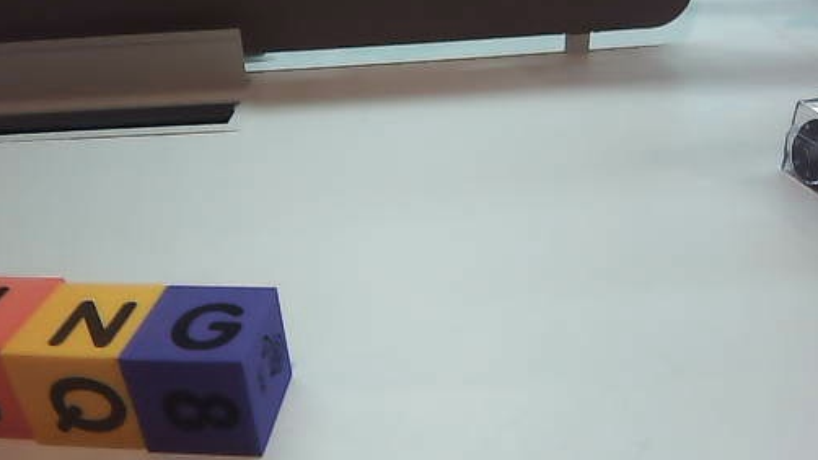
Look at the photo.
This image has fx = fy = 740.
Q1. Moving the center of a region of interest from the blue block at x=206, y=364 over to the yellow block at x=61, y=359, is the horizontal move to the left or right?
A1. left

Q2. With x counting up from the image's left edge, would assigning the yellow block at x=61, y=359's x to the blue block at x=206, y=364 by mistake give an x that is too large or too small?
A2. too small

